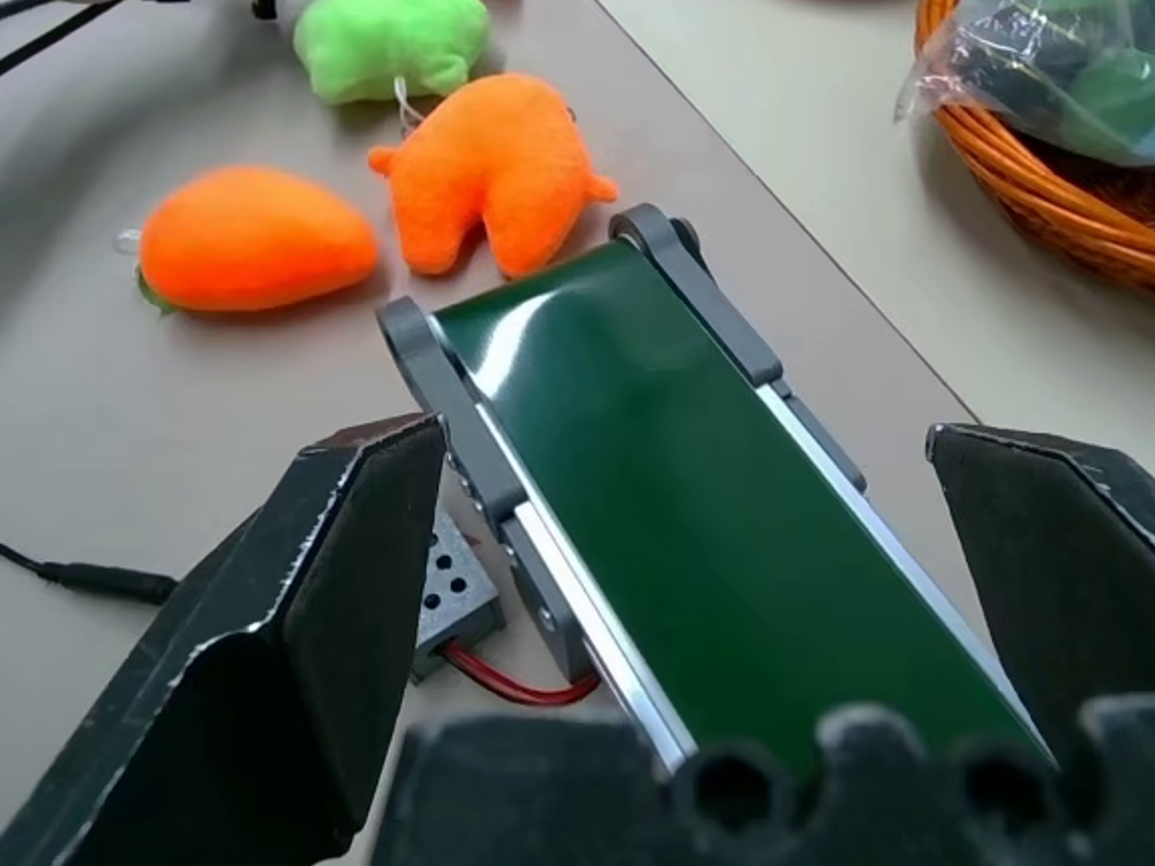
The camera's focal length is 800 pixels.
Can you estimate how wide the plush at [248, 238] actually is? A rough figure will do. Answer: roughly 6 cm
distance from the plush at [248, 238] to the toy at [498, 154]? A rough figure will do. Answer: roughly 11 cm
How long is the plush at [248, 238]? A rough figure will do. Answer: roughly 9 cm
